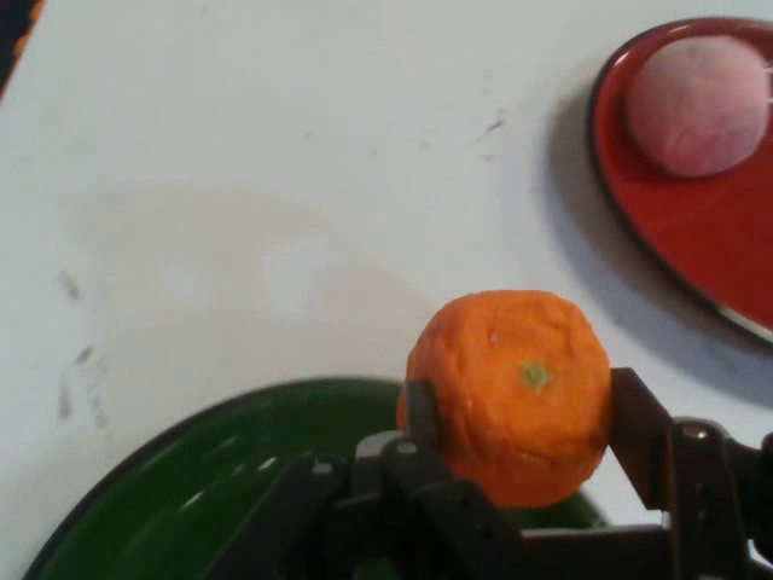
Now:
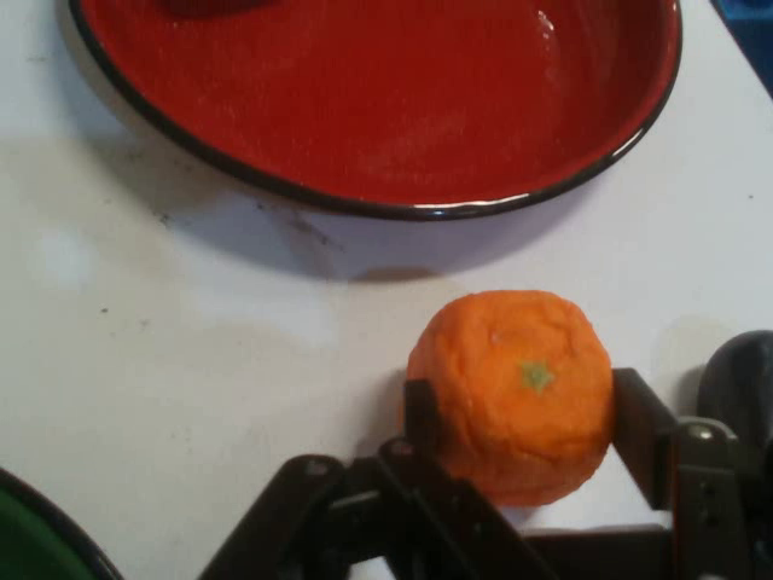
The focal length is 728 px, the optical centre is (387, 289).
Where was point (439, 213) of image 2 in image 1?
out of view
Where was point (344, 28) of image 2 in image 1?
[750, 210]
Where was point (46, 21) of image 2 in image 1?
[542, 162]
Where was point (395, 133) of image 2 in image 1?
out of view
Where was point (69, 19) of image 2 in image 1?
[557, 165]
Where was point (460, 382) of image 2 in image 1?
moved
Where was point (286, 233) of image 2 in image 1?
[703, 350]
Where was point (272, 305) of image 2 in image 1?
[692, 399]
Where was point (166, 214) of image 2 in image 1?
[619, 315]
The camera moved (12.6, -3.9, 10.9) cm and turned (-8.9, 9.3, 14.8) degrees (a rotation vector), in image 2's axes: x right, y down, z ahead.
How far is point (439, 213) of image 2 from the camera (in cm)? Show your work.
Match in image 1: out of view, so can't triangulate
Depth: about 23.3 cm
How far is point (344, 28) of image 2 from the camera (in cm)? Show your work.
Match in image 1: (750, 210)
Lens distortion: small
With the camera's turn undone = (750, 210) rotated by (8.9, -9.3, -14.8) degrees = (579, 28)
Shift in x = 579 - 344 = 235 px
Pixels from centre = 579 - 387 = 192 px
Depth = (focal length * move right - pixels from centre * move ahead) / shift = (728 * 12.6 - 192 * 10.9) / 235 = (9172.8 - 2092.8) / 235 = 7080 / 235 = 30.1 cm
